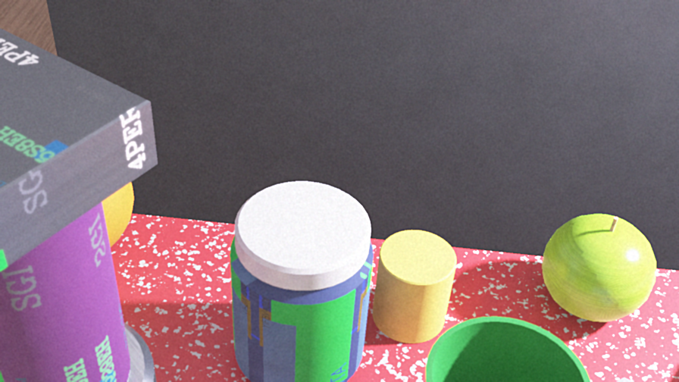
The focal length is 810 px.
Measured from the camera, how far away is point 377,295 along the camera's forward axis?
477 mm

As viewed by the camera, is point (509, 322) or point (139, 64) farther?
point (139, 64)

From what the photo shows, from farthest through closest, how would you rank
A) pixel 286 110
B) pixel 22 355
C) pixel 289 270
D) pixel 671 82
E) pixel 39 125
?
pixel 286 110 → pixel 671 82 → pixel 289 270 → pixel 22 355 → pixel 39 125

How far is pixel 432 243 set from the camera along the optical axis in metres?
0.474

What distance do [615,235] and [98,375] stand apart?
30.0 cm

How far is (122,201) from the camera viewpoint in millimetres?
496

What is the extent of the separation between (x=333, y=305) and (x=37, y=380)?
0.143m

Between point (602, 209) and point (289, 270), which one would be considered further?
point (602, 209)

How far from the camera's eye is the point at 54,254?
0.926ft

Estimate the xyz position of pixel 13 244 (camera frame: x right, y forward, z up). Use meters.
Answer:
(-0.100, 0.249, -0.016)

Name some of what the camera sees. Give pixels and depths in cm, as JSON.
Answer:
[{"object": "jar", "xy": [300, 283], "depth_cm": 38.8}, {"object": "cylinder", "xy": [413, 286], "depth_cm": 45.0}]

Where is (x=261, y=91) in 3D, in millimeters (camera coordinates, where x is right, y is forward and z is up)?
(-75, 786, 96)

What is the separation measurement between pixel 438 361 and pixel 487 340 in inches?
1.21

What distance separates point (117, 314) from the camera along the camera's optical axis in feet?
1.105

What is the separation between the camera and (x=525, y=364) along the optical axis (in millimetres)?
396

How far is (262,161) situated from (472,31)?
0.841 feet

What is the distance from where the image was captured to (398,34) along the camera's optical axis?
28.83 inches

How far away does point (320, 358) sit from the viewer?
0.422m
